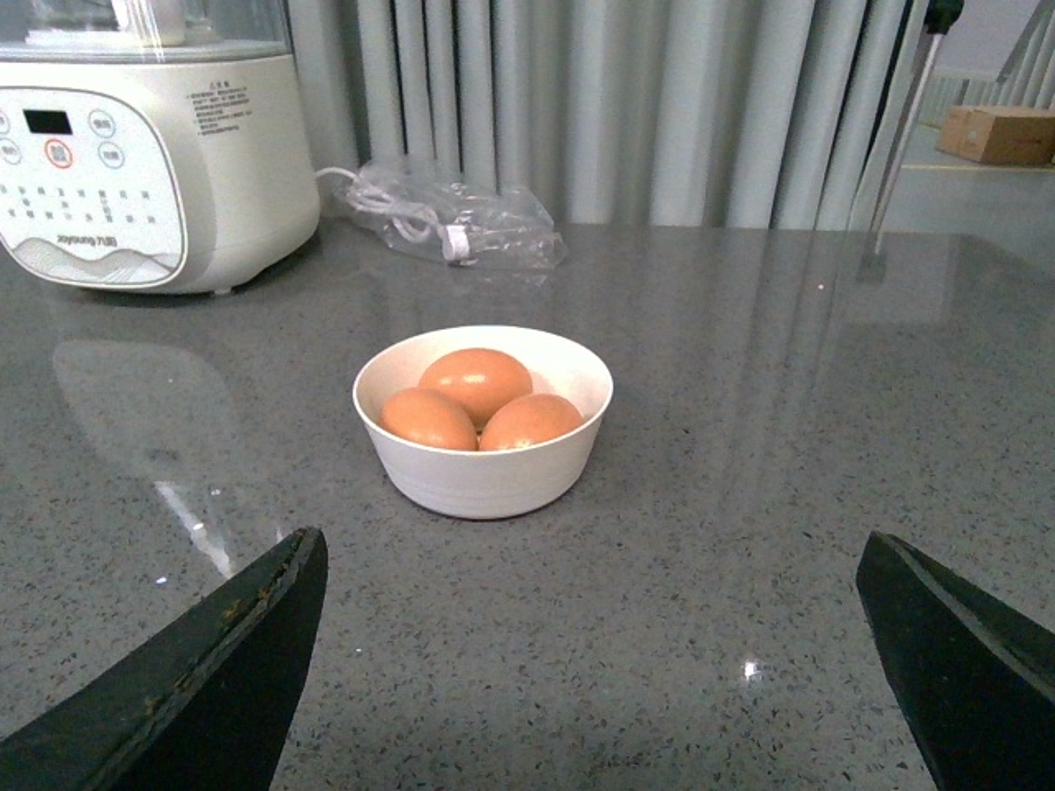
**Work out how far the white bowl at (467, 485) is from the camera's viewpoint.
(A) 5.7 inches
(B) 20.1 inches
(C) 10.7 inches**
C

